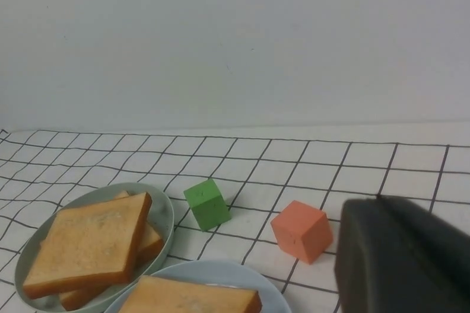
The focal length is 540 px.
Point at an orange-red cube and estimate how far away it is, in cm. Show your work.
Position in the image: (301, 232)
Edges: (282, 210), (323, 251)
Span in the image = √((323 − 282)² + (251 − 210)²) = 58 px
True span ≈ 5.0 cm
Depth = focal length × true span ÷ span in the image = 540 × 5.0 ÷ 58 = 46.6 cm
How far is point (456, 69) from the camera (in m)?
0.54
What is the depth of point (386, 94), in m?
0.59
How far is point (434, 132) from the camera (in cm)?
56.6
